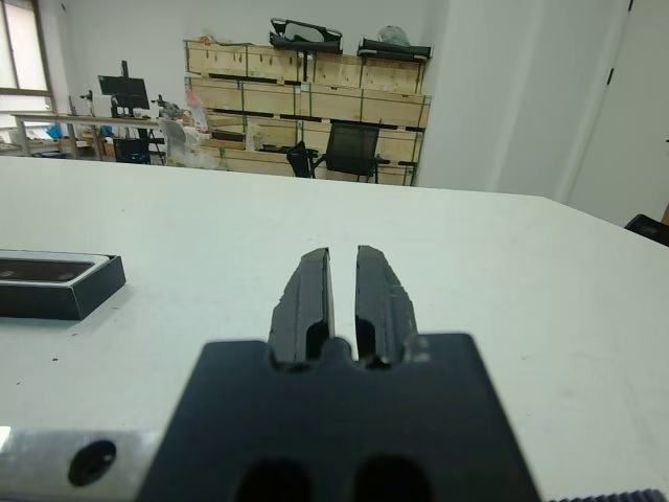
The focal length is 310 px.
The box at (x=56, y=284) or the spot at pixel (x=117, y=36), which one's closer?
The box at (x=56, y=284)
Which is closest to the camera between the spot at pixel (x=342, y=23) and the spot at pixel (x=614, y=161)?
The spot at pixel (x=614, y=161)
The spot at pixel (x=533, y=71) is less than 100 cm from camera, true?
No
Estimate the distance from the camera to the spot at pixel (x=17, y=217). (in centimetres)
33 cm
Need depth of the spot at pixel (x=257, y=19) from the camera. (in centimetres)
291 cm
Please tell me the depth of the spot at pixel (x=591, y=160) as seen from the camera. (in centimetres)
245 cm
